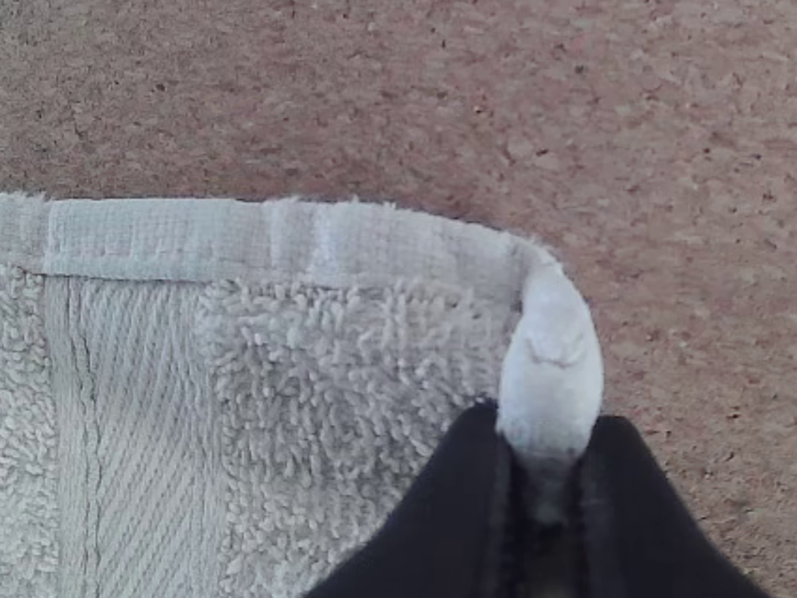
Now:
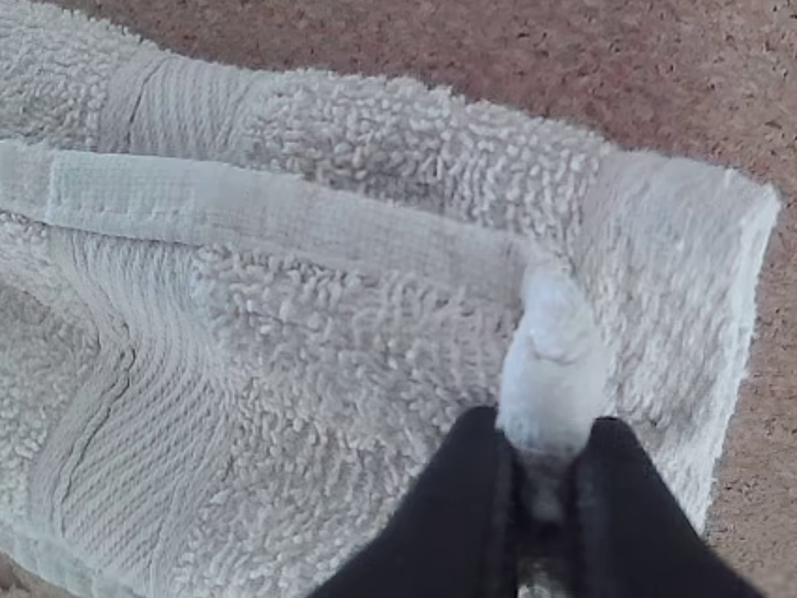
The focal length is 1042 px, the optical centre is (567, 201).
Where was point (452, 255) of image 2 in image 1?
moved
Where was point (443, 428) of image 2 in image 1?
moved
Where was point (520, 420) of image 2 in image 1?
moved
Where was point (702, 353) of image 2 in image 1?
out of view
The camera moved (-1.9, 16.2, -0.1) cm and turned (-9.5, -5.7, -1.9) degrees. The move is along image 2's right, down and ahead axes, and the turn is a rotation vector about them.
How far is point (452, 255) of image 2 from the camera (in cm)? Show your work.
Match in image 1: it moved, so can't triangulate
Estimated depth ≈ 10.5 cm
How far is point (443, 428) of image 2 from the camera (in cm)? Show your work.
Match in image 1: it moved, so can't triangulate
Estimated depth ≈ 10.4 cm
